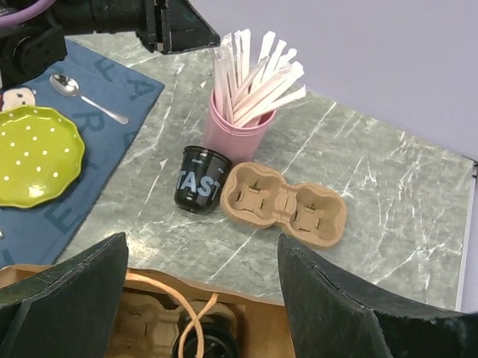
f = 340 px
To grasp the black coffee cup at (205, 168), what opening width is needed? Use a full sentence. A gripper closing on the black coffee cup at (205, 168) needs an opening of about 0.076m.
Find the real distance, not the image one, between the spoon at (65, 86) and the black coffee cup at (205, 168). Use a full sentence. In the real scene, the spoon at (65, 86) and the black coffee cup at (205, 168) are separated by 0.329m, point to point.
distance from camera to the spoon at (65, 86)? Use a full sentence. The range from the camera to the spoon at (65, 86) is 0.638m.
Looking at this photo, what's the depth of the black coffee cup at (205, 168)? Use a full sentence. The black coffee cup at (205, 168) is at a depth of 0.553m.
